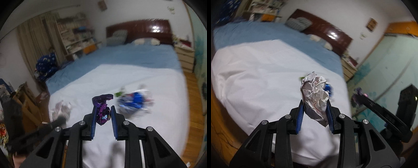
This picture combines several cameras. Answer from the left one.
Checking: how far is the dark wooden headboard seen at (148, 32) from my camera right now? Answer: approximately 135 centimetres
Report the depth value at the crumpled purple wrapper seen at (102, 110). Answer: approximately 12 centimetres
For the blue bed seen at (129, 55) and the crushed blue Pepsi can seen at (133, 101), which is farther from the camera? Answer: the blue bed
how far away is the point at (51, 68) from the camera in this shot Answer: approximately 170 centimetres
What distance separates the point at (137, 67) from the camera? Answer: approximately 61 centimetres
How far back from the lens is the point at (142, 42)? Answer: approximately 141 centimetres
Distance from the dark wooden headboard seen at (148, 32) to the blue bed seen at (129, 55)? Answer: approximately 127 centimetres
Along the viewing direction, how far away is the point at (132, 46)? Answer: approximately 134 centimetres
